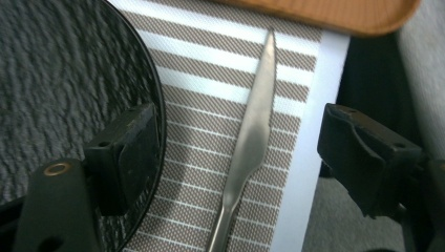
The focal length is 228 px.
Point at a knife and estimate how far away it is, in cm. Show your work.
Location: (254, 130)
Edge pixels: (237, 140), (265, 148)
Apparent size = √((265 - 237)² + (148 - 140)²) = 29 px
Actual size ≈ 2.0 cm
Distance from the camera = focal length × actual size / apparent size = 228 × 2.0 / 29 = 15.7 cm
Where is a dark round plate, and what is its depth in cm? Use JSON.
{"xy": [58, 73], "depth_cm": 15.0}
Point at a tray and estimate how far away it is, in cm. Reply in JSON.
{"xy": [336, 13], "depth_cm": 15.7}
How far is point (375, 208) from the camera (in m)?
0.07
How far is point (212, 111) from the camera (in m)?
0.16
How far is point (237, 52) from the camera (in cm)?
15.9
